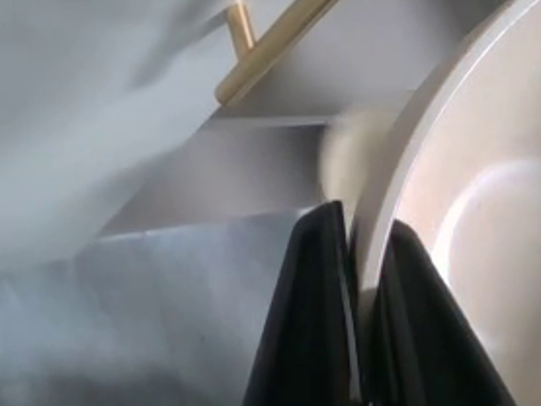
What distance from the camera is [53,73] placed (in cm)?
26.6

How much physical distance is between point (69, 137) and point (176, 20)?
11.5 centimetres

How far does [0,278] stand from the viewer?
750 millimetres

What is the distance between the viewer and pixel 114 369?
0.782m

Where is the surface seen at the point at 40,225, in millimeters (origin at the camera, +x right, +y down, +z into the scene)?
(-180, 19, 510)

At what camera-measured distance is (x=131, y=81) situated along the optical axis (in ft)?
0.978

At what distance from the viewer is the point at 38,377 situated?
29.06 inches

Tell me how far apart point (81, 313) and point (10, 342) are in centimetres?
8.6

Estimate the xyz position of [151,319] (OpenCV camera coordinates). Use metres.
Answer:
(-0.154, 0.151, 0.823)

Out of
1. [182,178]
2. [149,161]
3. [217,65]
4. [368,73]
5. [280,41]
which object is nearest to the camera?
[280,41]

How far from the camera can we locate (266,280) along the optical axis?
92.0 cm

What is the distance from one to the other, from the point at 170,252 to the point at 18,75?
61.6 centimetres

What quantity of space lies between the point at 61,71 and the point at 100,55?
1.8 centimetres

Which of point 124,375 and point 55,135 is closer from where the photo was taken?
point 55,135

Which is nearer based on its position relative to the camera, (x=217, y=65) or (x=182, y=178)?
(x=217, y=65)

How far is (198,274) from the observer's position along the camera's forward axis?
0.874 metres

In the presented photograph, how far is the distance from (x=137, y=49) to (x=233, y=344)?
64.8cm

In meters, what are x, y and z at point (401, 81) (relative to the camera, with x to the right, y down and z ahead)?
(0.117, -0.108, 0.578)

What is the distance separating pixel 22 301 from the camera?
75.4 cm

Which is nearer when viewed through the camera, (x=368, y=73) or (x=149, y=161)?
(x=149, y=161)

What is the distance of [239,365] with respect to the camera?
862 millimetres

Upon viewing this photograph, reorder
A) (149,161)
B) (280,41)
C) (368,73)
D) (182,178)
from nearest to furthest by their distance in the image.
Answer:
(280,41), (149,161), (368,73), (182,178)

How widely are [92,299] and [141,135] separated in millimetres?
471
